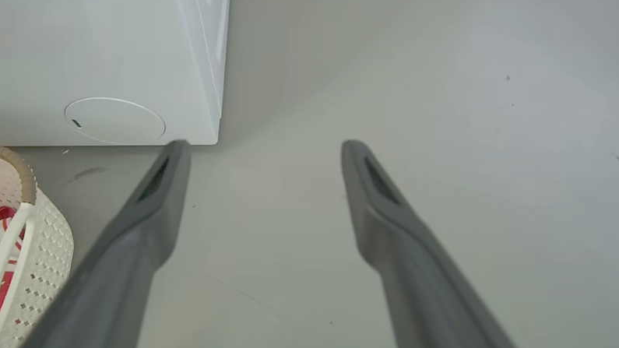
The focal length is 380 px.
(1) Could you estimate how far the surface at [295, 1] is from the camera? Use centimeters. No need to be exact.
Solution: Estimated at 67 centimeters.
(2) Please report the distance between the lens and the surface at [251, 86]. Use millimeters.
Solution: 580 millimeters, roughly.
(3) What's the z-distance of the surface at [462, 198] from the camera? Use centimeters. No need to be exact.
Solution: About 53 centimeters from the camera.
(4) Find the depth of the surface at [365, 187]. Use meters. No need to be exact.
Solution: Its depth is about 0.10 meters.
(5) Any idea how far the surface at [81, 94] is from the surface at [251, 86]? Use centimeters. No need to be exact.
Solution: Looks like 26 centimeters.
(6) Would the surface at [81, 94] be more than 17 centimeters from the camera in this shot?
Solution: yes
